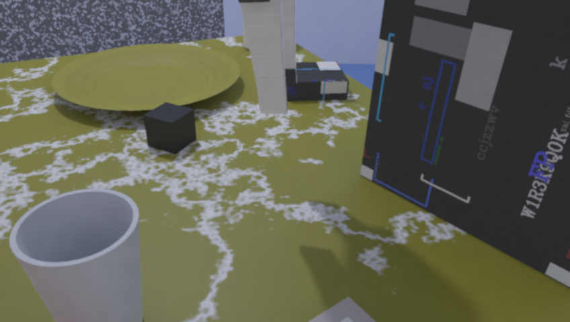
Tell me which of the block at (170, 127) and the box at (318, 82) sits nearer to the lens.
the block
What's the z-distance of the plate at (146, 76) from the camera?
64.8 cm
Given 50 cm, is the cup at (77, 237) nearer the camera than that? True or false?
true
Of the point at (507, 172) and the point at (100, 121), which sits deeper in the scene?
the point at (100, 121)
What's the distance to the point at (88, 62) from the camera position?
65.4 cm
The point at (123, 319) is how far from the camera?
26.7 cm
Taking 20 cm as the threshold, is the point at (468, 225) beyond it from the camera? True or false?
true
Please compare the point at (501, 194) and the point at (431, 203) and say which is nearer to the camera.
the point at (501, 194)
